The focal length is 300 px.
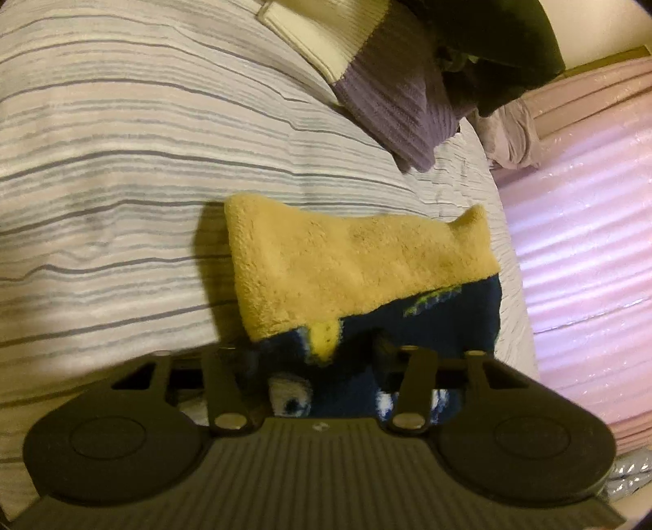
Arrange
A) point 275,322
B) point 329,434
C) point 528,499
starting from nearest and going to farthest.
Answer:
point 528,499 < point 329,434 < point 275,322

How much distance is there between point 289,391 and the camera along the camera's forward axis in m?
0.119

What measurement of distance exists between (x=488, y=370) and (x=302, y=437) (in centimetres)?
6.3

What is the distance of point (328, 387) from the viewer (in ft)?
0.419

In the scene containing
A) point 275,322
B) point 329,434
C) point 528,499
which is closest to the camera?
point 528,499

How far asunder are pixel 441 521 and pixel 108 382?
90 mm

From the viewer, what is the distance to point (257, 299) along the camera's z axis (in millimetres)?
114

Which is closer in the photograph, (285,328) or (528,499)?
(528,499)

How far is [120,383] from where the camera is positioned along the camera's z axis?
0.076 m

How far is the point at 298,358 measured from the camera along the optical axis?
12.1 cm

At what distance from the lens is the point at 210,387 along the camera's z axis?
0.257 ft

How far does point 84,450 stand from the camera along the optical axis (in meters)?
0.046

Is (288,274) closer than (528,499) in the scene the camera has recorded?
No

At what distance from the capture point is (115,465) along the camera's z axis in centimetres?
4.5

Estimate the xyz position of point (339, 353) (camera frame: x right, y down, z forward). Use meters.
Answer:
(0.008, 0.032, 0.131)

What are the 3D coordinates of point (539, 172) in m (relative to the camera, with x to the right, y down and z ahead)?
(1.102, -0.531, 1.235)

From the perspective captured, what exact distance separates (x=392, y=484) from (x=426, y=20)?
1.111 feet

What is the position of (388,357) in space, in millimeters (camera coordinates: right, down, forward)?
(25, 28, 109)

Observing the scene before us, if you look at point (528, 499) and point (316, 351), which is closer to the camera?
point (528, 499)

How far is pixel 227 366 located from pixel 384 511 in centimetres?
6.4

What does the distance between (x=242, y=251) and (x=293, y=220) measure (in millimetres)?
28

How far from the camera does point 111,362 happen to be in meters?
0.088

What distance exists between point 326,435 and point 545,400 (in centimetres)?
5.9
